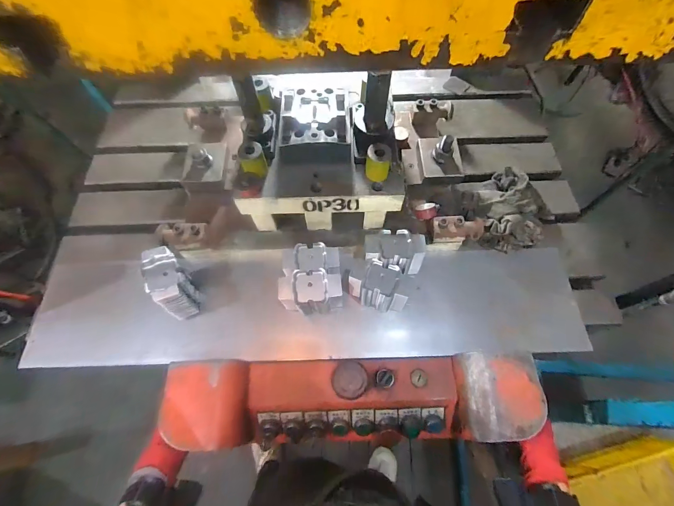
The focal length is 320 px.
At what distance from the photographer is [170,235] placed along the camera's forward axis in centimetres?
59.1

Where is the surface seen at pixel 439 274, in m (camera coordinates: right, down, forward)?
(0.202, 0.042, 0.633)

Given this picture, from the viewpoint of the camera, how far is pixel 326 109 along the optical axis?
0.546 meters

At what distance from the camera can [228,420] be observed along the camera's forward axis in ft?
1.667

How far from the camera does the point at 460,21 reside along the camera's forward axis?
185 mm

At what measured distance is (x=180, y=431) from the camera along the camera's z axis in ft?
1.580

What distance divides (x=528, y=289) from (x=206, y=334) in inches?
23.87

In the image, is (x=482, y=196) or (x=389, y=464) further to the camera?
(x=389, y=464)

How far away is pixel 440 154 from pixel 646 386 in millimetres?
1296

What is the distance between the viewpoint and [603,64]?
6.645 feet

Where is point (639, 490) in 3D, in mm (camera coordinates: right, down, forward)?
(651, 511, 690)

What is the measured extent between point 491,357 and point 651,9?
469 mm

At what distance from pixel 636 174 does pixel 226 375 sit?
241.8 centimetres

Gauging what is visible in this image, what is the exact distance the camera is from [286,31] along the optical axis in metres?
0.188

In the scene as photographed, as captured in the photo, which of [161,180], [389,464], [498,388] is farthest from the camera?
[389,464]

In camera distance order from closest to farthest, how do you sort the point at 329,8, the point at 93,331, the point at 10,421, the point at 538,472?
the point at 329,8 → the point at 538,472 → the point at 93,331 → the point at 10,421

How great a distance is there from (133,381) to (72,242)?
140.3 cm

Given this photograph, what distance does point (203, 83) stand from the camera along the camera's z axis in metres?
0.901

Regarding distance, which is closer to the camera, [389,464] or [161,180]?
[161,180]

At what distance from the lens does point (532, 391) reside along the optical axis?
0.498 metres

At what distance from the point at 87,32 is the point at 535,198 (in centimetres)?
75.4

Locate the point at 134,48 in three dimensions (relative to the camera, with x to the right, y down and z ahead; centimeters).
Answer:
(-12.3, -12.5, 19.5)
